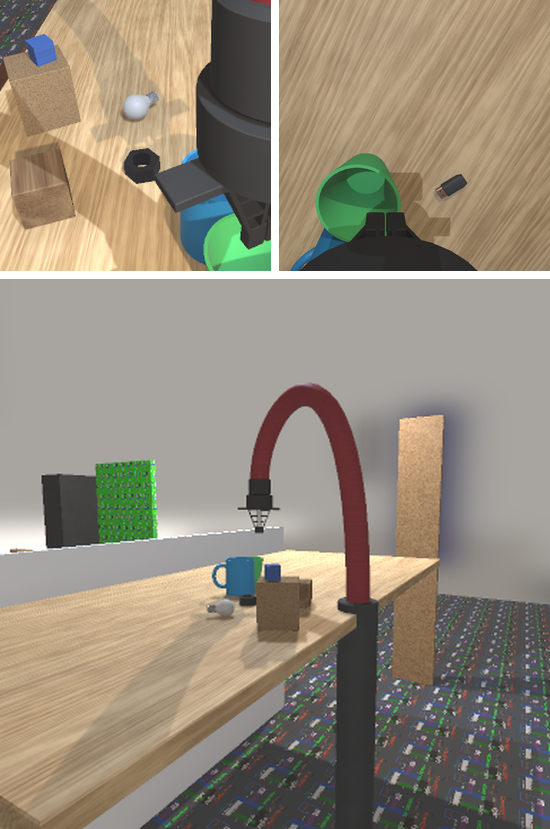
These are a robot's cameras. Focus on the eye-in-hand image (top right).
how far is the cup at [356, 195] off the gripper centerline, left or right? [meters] left by 0.04 m
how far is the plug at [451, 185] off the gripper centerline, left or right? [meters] right by 0.08 m
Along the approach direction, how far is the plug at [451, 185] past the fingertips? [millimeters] 141 mm
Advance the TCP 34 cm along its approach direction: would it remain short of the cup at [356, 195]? no
